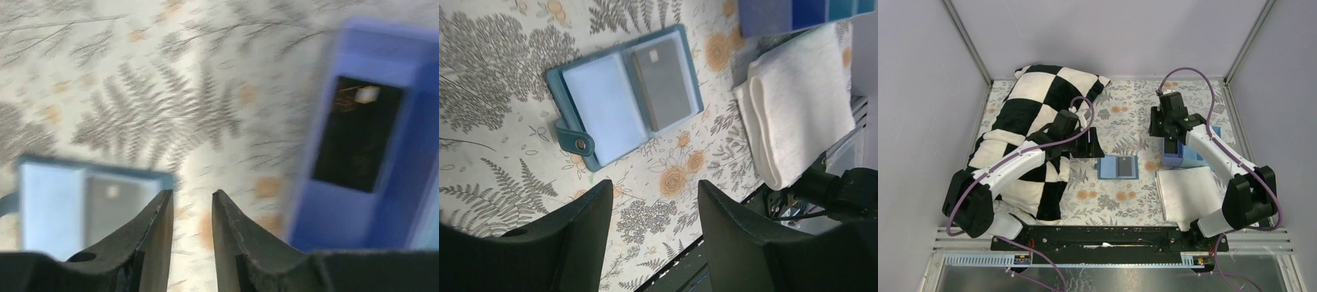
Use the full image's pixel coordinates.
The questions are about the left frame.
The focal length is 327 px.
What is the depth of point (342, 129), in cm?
25.5
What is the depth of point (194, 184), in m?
0.292
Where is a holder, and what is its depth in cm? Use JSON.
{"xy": [90, 209], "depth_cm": 30.9}
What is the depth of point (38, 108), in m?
0.309
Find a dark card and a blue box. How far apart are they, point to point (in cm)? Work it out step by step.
Dark card: pixel (356, 133), depth ≈ 25.3 cm
Blue box: pixel (398, 137), depth ≈ 24.8 cm
Gap in the image plane ≈ 3.1 cm
Depth gap = 25.3 - 24.8 = 0.5 cm
Distance = √(gap in the image plane² + depth gap²) = √(3.1² + 0.5²) = 3.1 cm
